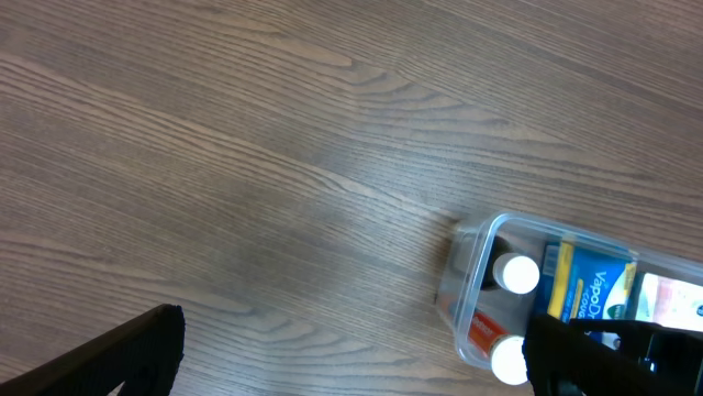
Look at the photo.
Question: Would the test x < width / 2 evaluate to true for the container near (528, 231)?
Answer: no

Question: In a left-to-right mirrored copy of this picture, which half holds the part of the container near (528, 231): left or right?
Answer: left

